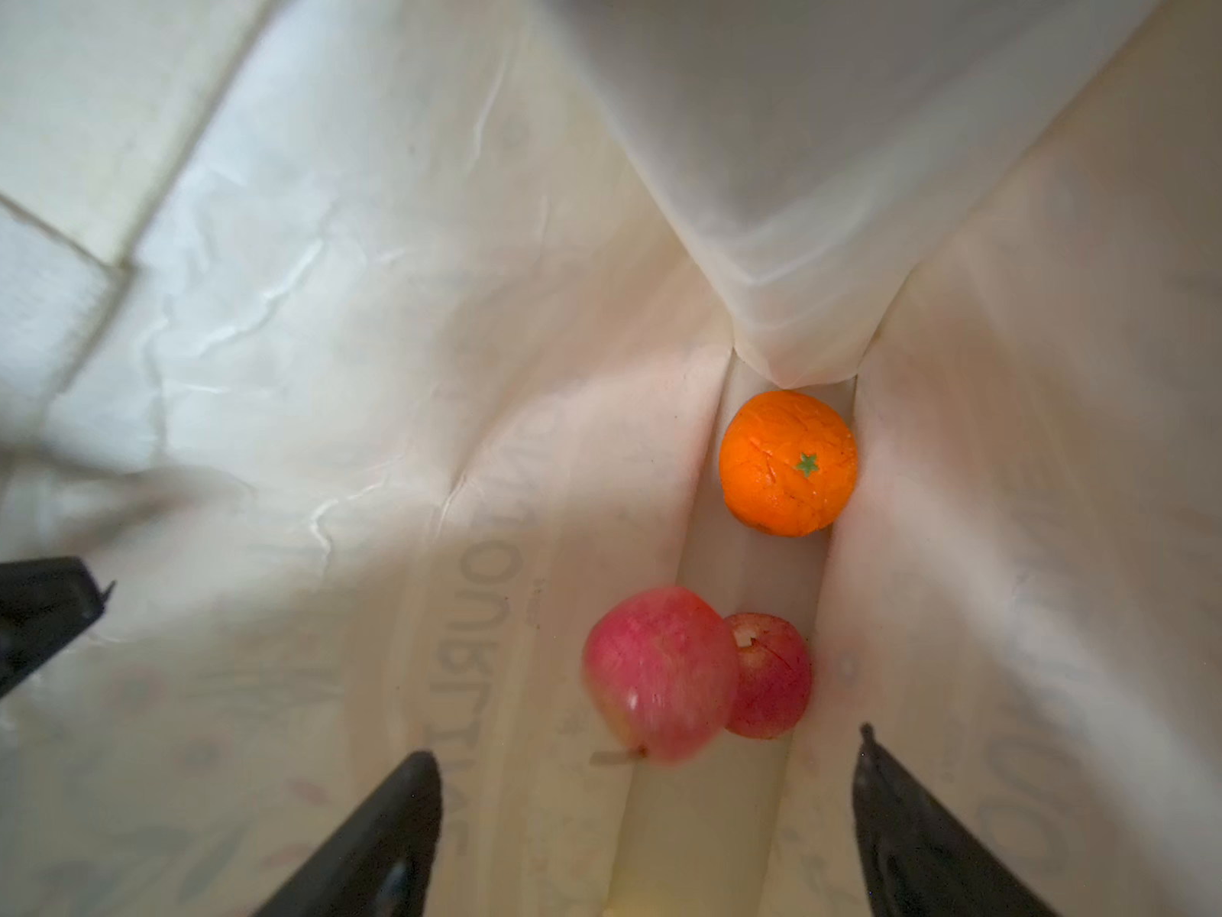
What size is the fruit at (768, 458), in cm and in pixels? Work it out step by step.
Actual span: about 6.1 cm
Endpoints: (722, 444), (854, 485)
Apparent span = sqrt((854 - 722)^2 + (485 - 444)^2) = 138 px
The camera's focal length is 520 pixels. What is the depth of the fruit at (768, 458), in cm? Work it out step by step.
Distance = focal length * actual span / apparent span = 520 * 6.1 / 138 = 23.0 cm
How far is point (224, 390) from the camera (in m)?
0.11
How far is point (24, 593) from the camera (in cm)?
9.1
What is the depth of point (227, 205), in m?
0.08
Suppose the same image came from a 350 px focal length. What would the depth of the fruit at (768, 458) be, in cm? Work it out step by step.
Distance = focal length * actual span / apparent span = 350 * 6.1 / 138 = 15.5 cm
